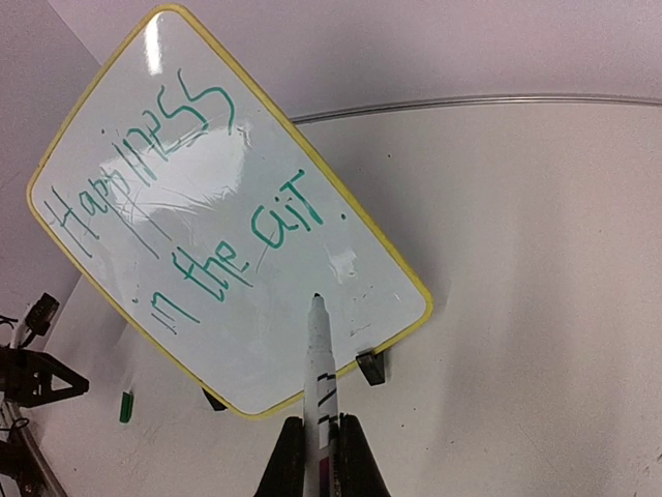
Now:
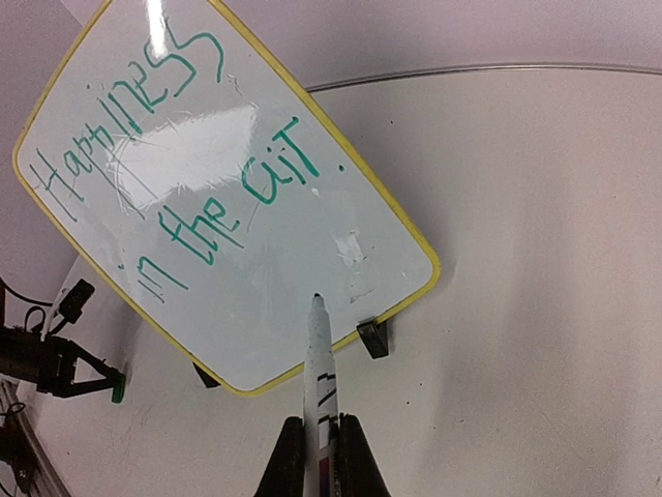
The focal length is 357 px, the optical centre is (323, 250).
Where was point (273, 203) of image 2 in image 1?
[280, 247]
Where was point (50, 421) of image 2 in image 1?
[55, 438]
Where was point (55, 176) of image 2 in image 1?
[70, 214]
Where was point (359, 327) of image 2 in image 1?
[358, 358]
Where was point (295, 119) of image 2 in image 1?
[301, 172]
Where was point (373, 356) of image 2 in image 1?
[371, 383]
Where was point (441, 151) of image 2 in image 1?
[435, 186]
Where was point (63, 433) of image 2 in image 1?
[69, 450]
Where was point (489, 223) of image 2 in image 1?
[480, 257]
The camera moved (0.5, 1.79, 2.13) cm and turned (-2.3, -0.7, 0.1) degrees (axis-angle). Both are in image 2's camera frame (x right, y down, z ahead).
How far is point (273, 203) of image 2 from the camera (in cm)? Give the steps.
Same point in image 1: (280, 247)
Lens distortion: small
Corrected for the turn = (280, 247) rotated by (2.3, 0.7, -0.1) degrees = (284, 233)
Shift in y = 233 − 203 = 30 px
Pixels from centre = 233 − 250 = -17 px
Depth = (focal length × move down − pixels from centre × move ahead) / shift = (357 × 1.79 − (-17) × 2.13) / 30 = (639.03 − (-36.21)) / 30 = 675.24 / 30 = 22.5 cm
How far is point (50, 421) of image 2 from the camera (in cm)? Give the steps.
Same point in image 1: (55, 438)
Lens distortion: too large to triangulate
Depth by eye ≈ 41.6 cm
